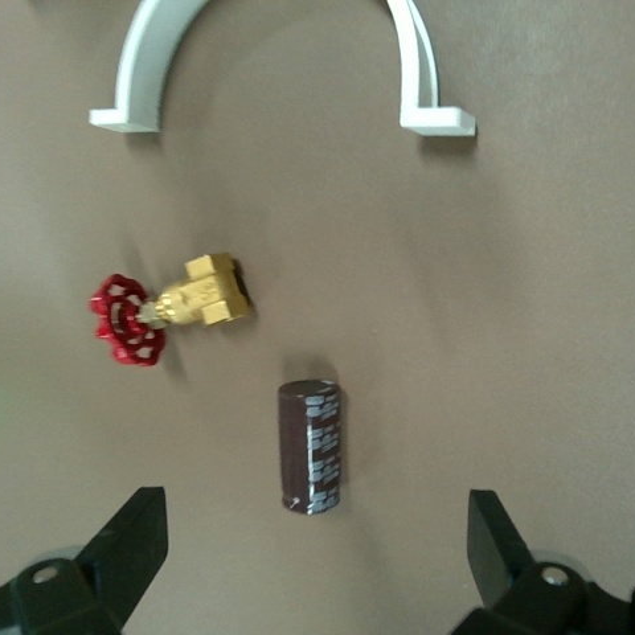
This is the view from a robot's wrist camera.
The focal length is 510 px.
Operator: Viewed from the camera, which direction does the red handwheel move if it trades places with the dark brown electrolytic capacitor: left or right?
Robot: Right
Operator: From which side should air be blown at the red handwheel to move it toward the photo's middle, right or left?
Robot: Left
